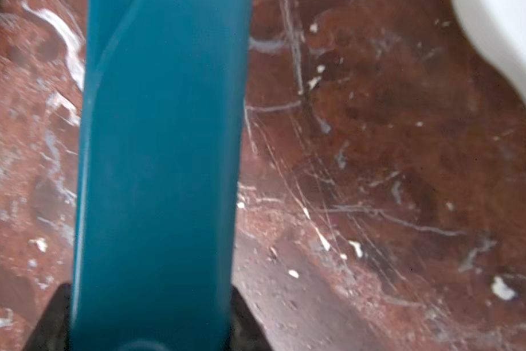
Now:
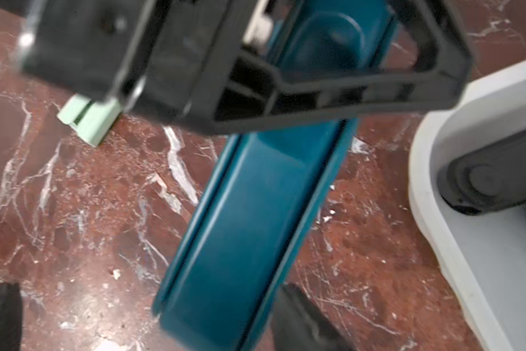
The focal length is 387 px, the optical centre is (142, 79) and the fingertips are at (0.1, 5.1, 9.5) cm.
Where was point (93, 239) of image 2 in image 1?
[4, 207]
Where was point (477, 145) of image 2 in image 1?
out of view
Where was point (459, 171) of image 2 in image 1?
out of view
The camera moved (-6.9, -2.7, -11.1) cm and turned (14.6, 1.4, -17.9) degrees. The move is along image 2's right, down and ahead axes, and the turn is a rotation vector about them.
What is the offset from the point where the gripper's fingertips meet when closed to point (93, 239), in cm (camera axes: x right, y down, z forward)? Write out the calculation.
Same point in image 1: (4, 207)
Lens distortion: small
Without the rotation = (4, 207) rotated by (-14.6, -1.4, 17.9) degrees = (-76, 270)
Disparity in x = -76 - 93 = -169 px
Pixels from centre = -76 - 142 = -218 px
Depth = (focal length * move right - pixels from centre * move ahead) / disparity = (387 * (-6.9) - (-218) * (-11.1)) / (-169) = (-2670.3 - 2419.8) / (-169) = -5090.1 / (-169) = 30.1 cm
Right of the camera: about -3.8 cm
Down from the camera: about 11.6 cm
Offset = (right, down, depth) - fingertips = (-3.8, 11.6, 30.1) - (0.1, 5.1, 9.5) = (-3.9, 6.5, 20.6) cm
Would closing now pinch that exact spot? no
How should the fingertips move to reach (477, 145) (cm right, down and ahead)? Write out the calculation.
Same point in image 1: out of view, so can't triangulate
Depth: about 22.7 cm
Right of the camera: about 19.8 cm
Down from the camera: about 3.6 cm
Offset = (right, down, depth) - fingertips = (19.8, 3.6, 22.7) - (0.1, 5.1, 9.5) = (19.7, -1.5, 13.2) cm
Would closing now pinch that exact spot? no
